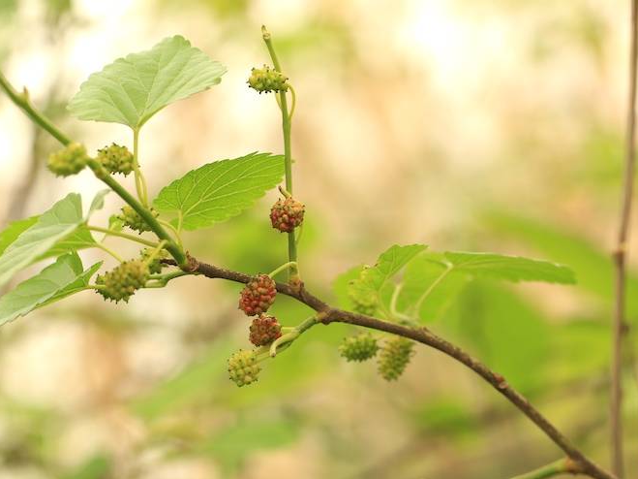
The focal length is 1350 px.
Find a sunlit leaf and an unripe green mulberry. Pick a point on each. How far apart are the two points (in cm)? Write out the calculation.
Sunlit leaf: pixel (18, 301), depth ≈ 36.3 cm
Unripe green mulberry: pixel (123, 280), depth ≈ 34.5 cm
Gap across the image ≈ 3.0 cm
Depth gap = 36.3 - 34.5 = 1.8 cm
Total distance = √(gap across the image² + depth gap²) = √(3.0² + 1.8²) = 3.5 cm
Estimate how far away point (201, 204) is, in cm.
38.6
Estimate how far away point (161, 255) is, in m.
0.365
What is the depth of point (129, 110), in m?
0.377
